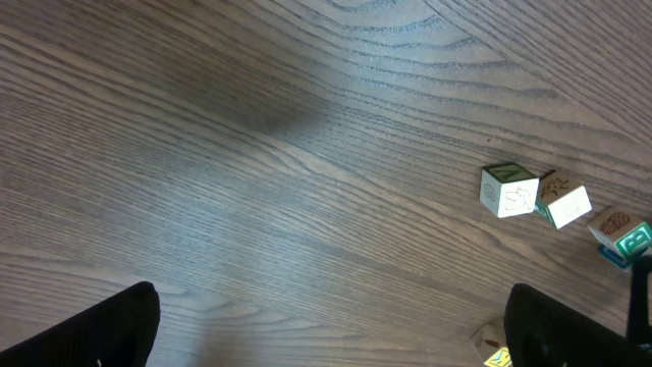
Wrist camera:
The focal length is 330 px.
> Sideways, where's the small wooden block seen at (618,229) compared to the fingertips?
0.257 meters to the right.
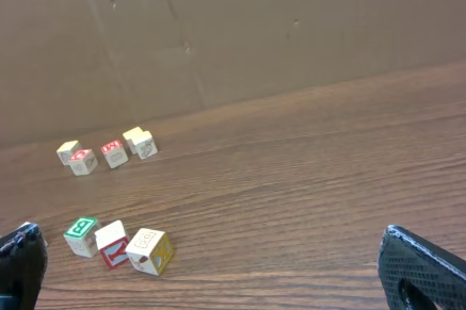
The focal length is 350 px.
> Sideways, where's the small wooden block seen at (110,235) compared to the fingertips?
0.105 meters to the left.
